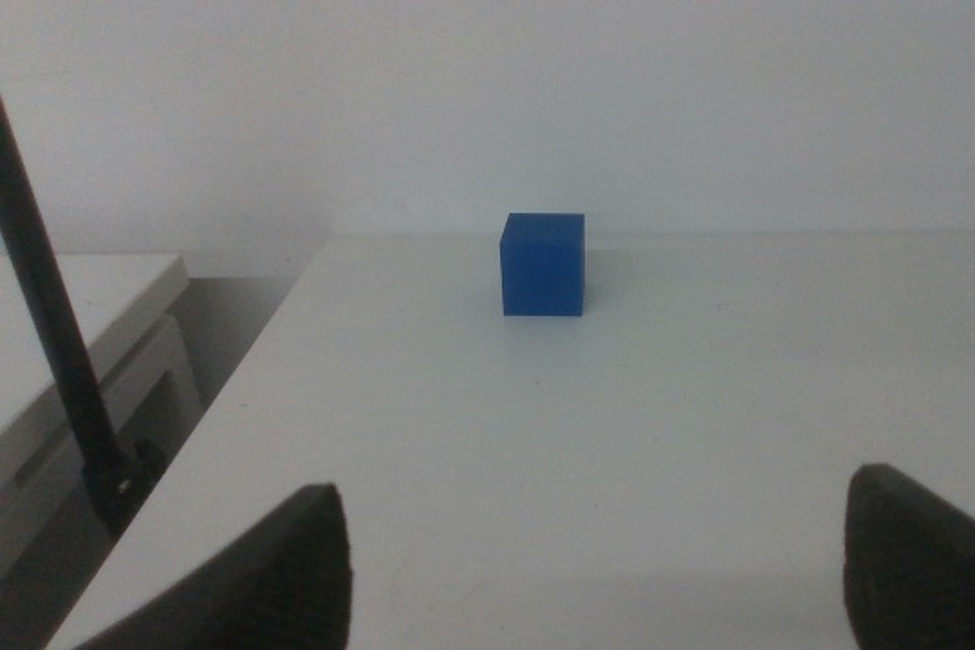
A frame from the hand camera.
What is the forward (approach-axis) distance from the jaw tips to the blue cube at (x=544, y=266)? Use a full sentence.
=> Depth-wise, along the approach, the blue cube at (x=544, y=266) lies in front of the fingers by 15.4 inches.
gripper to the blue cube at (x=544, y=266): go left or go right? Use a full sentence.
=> Relative to my fingers, the blue cube at (x=544, y=266) is on my left.
